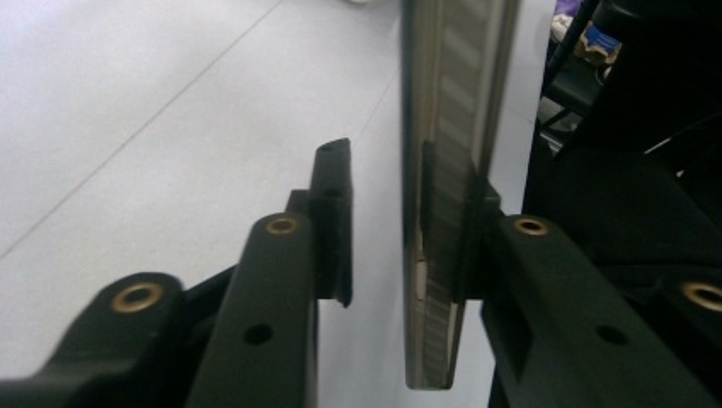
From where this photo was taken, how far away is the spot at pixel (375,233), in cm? 18.8 cm
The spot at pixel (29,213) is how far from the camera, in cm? 14.5 cm
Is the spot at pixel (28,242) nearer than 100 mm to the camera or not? no
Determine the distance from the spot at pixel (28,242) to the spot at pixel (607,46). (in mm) 936 mm
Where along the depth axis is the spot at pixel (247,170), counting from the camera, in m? 0.182 m
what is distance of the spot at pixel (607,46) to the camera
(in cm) 74.7 cm
